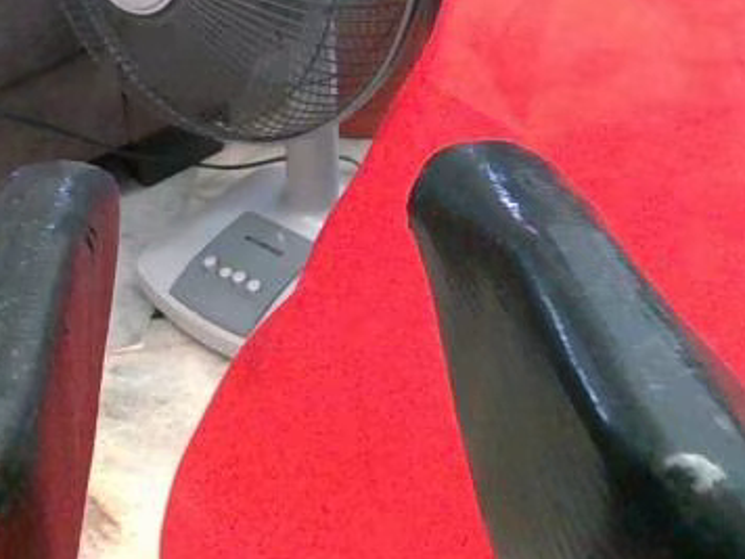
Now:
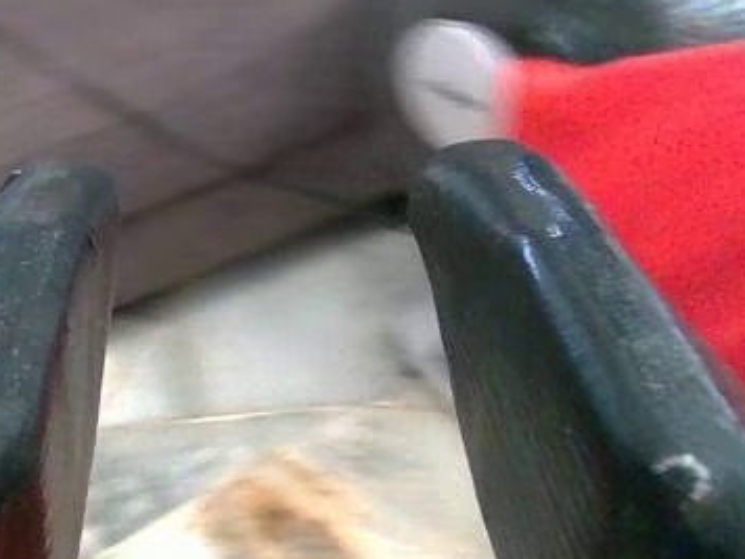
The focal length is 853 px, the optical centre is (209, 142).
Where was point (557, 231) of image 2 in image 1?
on the gripper
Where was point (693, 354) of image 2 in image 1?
on the gripper
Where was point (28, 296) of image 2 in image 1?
on the gripper
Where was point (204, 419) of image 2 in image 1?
out of view
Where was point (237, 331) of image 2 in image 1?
out of view
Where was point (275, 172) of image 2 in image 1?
out of view
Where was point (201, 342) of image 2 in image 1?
out of view
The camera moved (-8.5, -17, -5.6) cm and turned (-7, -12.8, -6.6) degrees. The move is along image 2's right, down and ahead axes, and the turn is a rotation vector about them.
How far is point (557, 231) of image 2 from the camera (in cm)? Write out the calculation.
In image 1: it moves with the camera, so can't triangulate
Depth: about 7.4 cm
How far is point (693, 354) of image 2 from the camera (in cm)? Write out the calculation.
In image 1: it moves with the camera, so can't triangulate
Depth: about 6.1 cm
